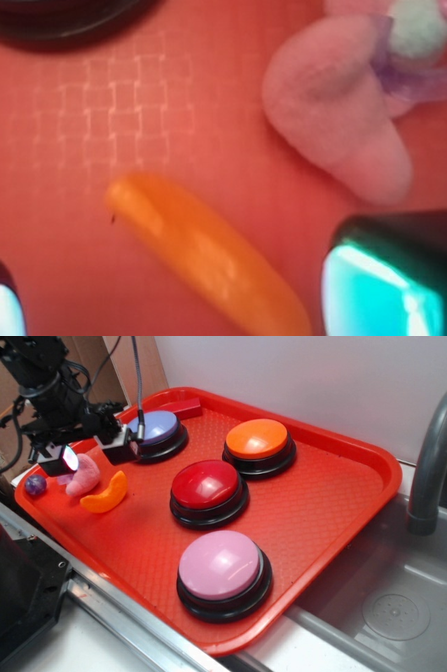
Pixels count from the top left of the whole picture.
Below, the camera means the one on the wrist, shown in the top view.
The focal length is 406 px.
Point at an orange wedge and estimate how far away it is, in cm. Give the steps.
Position in the image: (213, 262)
Edges: (192, 290), (241, 233)
Apparent span = √((241 - 192)² + (290 - 233)²) = 75 px
Actual span ≈ 2.0 cm
Distance from the camera = focal length · actual span / apparent span = 406 · 2.0 / 75 = 10.8 cm
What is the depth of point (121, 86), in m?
0.131
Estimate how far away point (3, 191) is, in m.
0.126
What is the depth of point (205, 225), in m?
0.104
